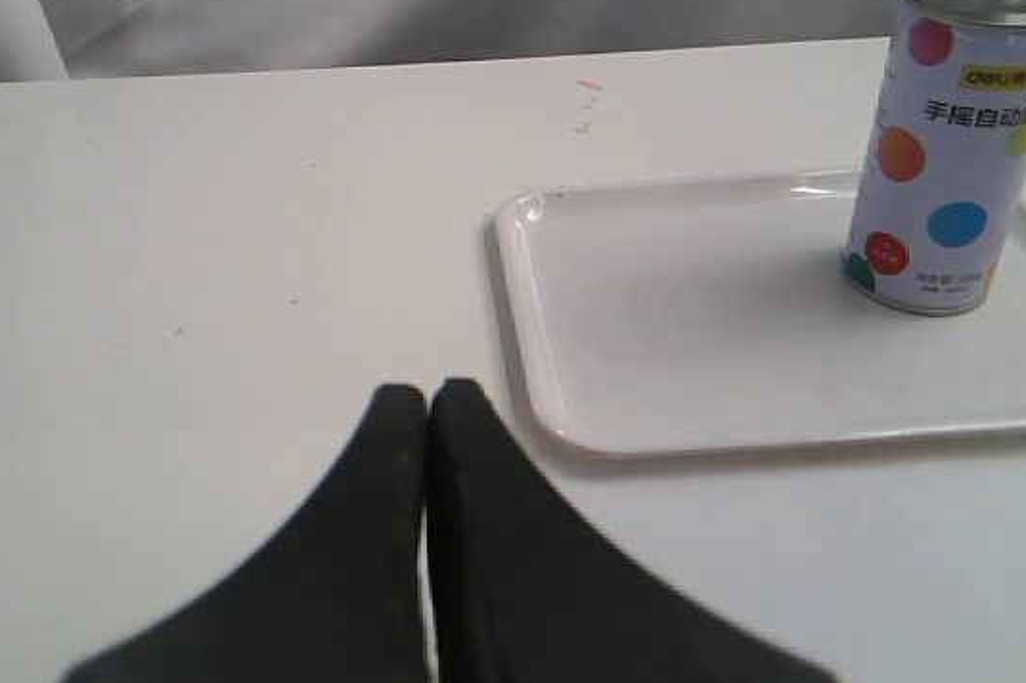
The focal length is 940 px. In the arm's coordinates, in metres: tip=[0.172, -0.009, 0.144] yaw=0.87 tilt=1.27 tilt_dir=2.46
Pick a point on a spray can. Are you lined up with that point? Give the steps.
Spray can: at (944, 142)
Going straight down, the gripper lands: below the image
Gap right in the image: about 0.202 m
Gap up in the image: about 0.249 m
Image right, in the arm's axes = (cos(yaw), sin(yaw)) = (cos(0.87), sin(0.87)) = (0.645, 0.764)
Image up, in the arm's axes = (-sin(yaw), cos(yaw)) = (-0.764, 0.645)
Move = gap right * image right + gap up * image up = 0.202 * (0.645, 0.764) + 0.249 * (-0.764, 0.645) = (-0.060, 0.315) m
New position = tip + move = (0.172, -0.009) + (-0.060, 0.315) = (0.112, 0.306) m
Distance to move = sqrt((-0.060)^2 + 0.315^2) = 0.321 m
Lined up (within 0.02 m)? 0.321 >= 0.02, so no
